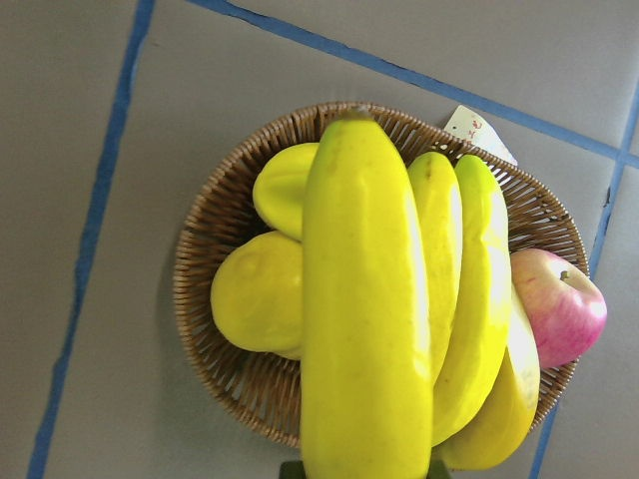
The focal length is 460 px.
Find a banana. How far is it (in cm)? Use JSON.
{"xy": [366, 386], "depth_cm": 12.1}
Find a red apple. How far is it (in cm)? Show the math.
Position in the image: (564, 304)
Endpoints: (545, 250), (579, 355)
Size in pixels = √((579 − 545)² + (355 − 250)²) = 110 px
True size ≈ 6.6 cm
Distance from the camera = focal length × true size ÷ size in pixels = 460 × 6.6 ÷ 110 = 27.6 cm
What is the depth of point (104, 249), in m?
0.327
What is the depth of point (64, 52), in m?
0.307
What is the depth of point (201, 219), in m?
0.270
